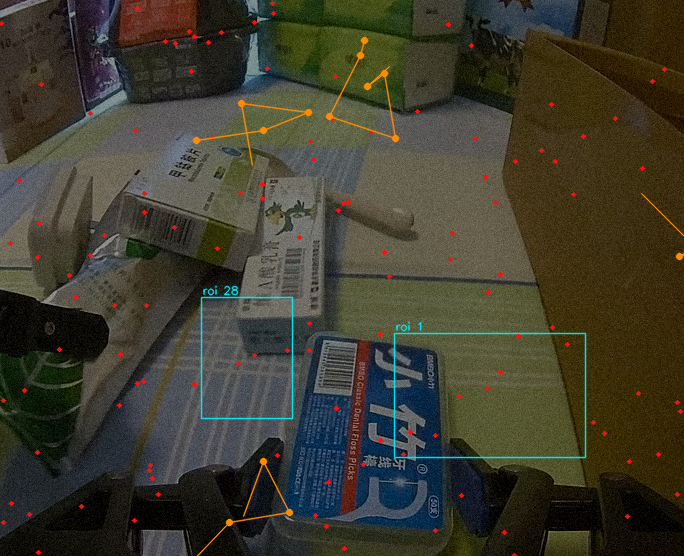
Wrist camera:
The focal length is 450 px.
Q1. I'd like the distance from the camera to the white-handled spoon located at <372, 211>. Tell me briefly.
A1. 29 centimetres or so.

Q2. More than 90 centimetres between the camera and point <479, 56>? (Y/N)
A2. N

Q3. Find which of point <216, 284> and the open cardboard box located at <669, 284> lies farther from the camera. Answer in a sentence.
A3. Point <216, 284> is deeper.

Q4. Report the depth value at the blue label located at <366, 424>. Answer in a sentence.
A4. I'd say 13 centimetres.

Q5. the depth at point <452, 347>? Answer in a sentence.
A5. Its depth is about 21 centimetres.

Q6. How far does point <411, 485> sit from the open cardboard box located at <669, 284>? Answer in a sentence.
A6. I get 10 centimetres.

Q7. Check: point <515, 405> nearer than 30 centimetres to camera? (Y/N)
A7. Y

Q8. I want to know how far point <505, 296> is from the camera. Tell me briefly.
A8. Estimated at 24 centimetres.

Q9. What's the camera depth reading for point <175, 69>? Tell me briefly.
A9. Roughly 49 centimetres.

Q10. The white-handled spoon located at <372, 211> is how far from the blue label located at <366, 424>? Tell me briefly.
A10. About 18 centimetres, straight-line.

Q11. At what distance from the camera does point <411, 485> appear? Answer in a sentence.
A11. I'd estimate 11 centimetres.

